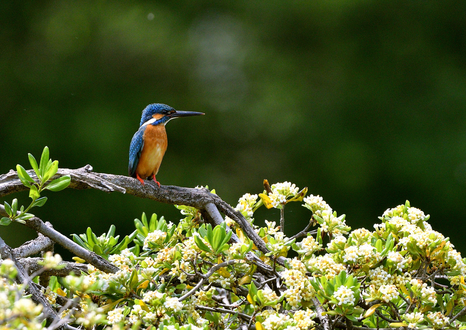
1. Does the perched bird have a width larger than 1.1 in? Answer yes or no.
yes
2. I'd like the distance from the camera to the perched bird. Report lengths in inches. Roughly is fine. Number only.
36
